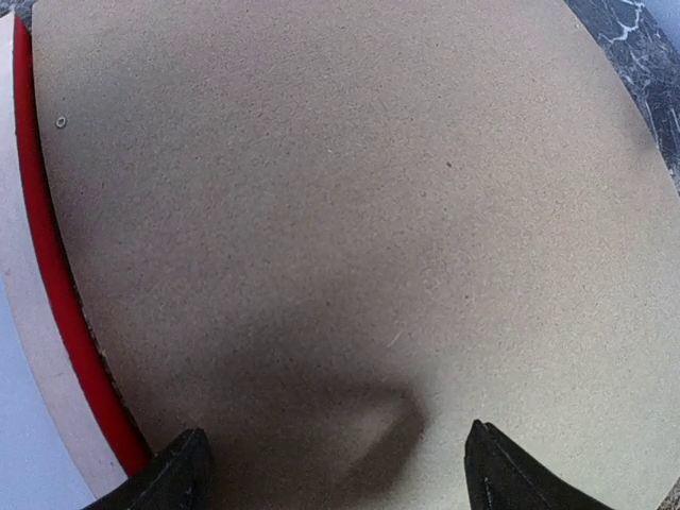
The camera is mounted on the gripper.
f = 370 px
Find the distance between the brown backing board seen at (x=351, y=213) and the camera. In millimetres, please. 121
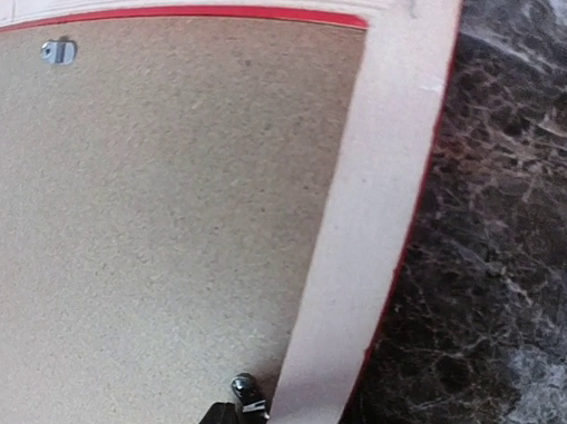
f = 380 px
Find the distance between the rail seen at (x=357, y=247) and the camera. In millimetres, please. 76
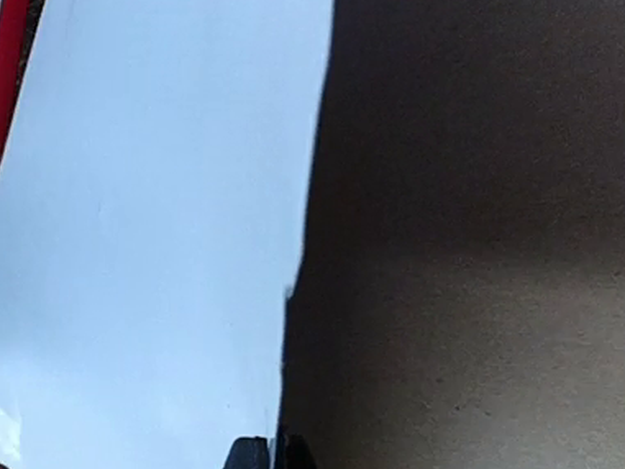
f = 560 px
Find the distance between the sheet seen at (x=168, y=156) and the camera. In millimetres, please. 233
